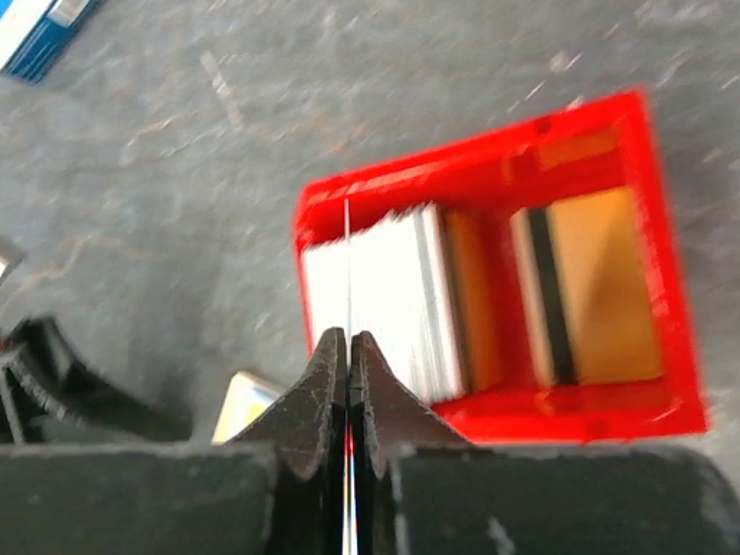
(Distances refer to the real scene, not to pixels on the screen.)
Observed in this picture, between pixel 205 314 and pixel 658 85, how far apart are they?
0.295 meters

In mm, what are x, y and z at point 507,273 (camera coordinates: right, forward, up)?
(70, 290, 2)

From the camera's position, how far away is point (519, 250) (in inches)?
11.24

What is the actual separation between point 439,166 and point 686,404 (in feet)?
0.401

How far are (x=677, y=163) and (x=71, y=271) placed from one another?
424mm

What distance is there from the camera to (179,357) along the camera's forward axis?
1.276 feet

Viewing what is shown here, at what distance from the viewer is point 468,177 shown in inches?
9.37

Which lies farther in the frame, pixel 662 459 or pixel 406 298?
pixel 406 298

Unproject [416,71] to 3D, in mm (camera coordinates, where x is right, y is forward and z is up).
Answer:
(26, 319, 117)

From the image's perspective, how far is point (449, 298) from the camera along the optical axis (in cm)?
24.8

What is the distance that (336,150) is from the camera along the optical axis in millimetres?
339

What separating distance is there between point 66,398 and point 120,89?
0.815 feet

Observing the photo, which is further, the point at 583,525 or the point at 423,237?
the point at 423,237

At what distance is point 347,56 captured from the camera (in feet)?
1.111

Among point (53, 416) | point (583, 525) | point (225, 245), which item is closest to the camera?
point (583, 525)

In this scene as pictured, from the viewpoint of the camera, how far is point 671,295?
0.190 metres

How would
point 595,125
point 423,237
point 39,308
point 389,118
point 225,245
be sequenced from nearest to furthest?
point 595,125, point 423,237, point 389,118, point 225,245, point 39,308

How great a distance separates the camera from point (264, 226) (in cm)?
36.1

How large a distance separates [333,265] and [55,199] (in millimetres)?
309

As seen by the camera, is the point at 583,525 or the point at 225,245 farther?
the point at 225,245

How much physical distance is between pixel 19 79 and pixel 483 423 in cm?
47.0

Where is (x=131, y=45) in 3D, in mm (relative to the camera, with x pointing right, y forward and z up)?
(-182, 422, 177)

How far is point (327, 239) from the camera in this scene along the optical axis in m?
0.284
